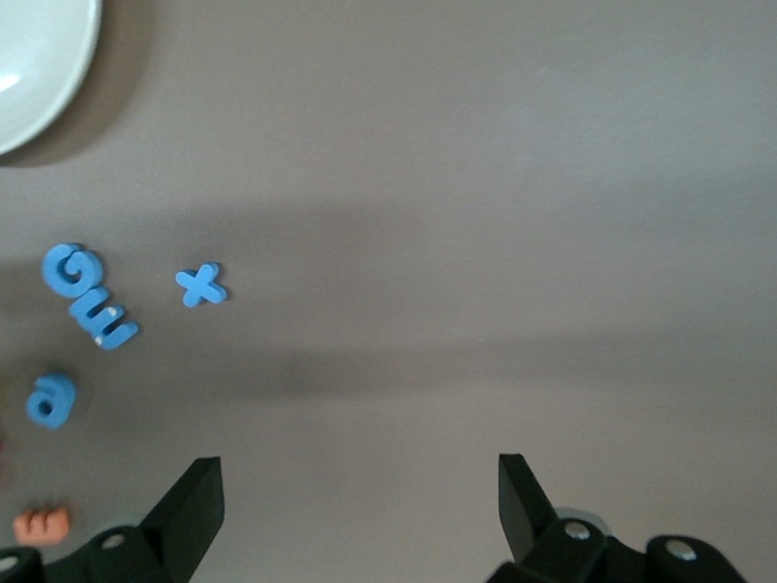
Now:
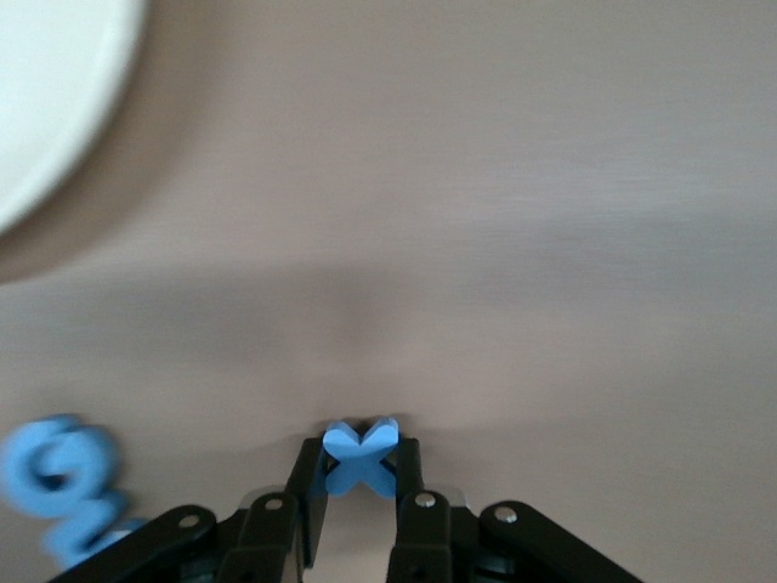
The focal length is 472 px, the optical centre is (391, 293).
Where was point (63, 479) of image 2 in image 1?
[78, 277]
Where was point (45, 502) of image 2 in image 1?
[70, 288]
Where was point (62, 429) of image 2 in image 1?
[75, 250]
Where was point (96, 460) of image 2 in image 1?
[94, 269]
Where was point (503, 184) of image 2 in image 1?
[318, 122]
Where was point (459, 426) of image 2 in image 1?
[292, 265]
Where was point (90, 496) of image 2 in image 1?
[92, 287]
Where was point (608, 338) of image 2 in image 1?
[380, 219]
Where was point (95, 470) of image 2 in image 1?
[94, 274]
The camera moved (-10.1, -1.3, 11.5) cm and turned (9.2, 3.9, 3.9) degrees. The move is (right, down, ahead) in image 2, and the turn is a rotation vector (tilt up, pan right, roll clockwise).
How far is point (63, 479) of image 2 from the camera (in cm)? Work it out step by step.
Same point in image 1: (78, 277)
Lens distortion: small
Without the rotation = (78, 277) rotated by (-9.2, -3.9, -3.9) degrees = (28, 378)
Parallax in y = 378 − 479 = -101 px
Pixels from centre = 378 − 293 = 85 px
Depth = (focal length × move down − pixels from centre × move ahead) ÷ parallax = (472 × (-1.3) − 85 × 11.5) ÷ (-101) = (-613.6 − 977.5) ÷ (-101) = -1591.1 ÷ (-101) = 15.8 cm
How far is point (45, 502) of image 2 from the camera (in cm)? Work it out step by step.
Same point in image 1: (70, 288)
Lens distortion: small
Without the rotation = (70, 288) rotated by (-9.2, -3.9, -3.9) degrees = (18, 391)
Parallax in y = 391 − 502 = -111 px
Pixels from centre = 391 − 293 = 98 px
Depth = (focal length × move down − pixels from centre × move ahead) ÷ parallax = (472 × (-1.3) − 98 × 11.5) ÷ (-111) = (-613.6 − 1127) ÷ (-111) = -1740.6 ÷ (-111) = 15.7 cm
